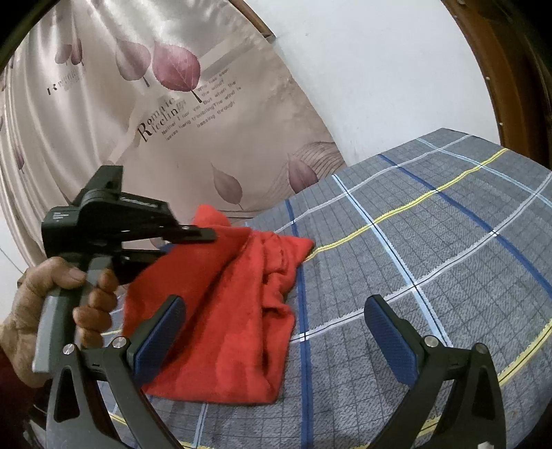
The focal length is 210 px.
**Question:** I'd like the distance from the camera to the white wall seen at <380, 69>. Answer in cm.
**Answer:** 28.6 cm

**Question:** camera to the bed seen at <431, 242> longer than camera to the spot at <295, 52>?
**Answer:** no

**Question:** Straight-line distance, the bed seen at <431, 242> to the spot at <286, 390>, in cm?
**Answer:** 18.4 cm

